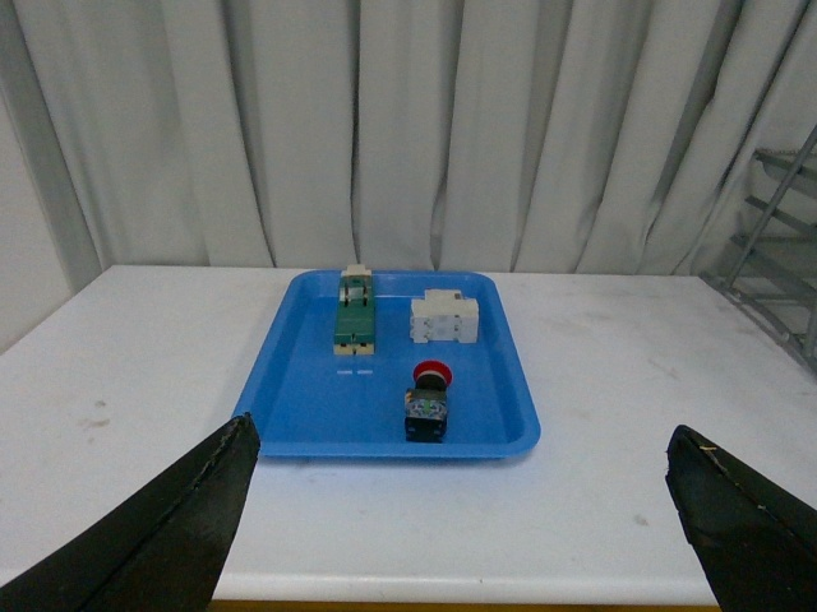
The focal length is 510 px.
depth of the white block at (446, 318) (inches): 22.6
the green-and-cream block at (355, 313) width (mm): 42
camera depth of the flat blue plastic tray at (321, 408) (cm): 49.0
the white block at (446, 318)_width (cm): 7.4
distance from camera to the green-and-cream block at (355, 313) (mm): 583
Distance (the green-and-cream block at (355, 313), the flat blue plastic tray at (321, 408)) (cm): 13.3
